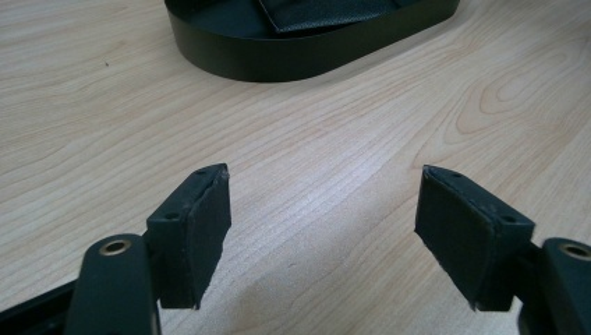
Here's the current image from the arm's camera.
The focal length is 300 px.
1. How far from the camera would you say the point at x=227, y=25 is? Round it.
10 in.
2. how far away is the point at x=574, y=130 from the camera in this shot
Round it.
7 in.
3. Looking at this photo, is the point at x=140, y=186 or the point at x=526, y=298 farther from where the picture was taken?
The point at x=140, y=186.
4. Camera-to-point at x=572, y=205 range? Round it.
6 in.
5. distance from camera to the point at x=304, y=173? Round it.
6 in.
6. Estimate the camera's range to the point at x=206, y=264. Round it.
3 in.
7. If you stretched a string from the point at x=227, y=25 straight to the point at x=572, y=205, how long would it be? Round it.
10 in.
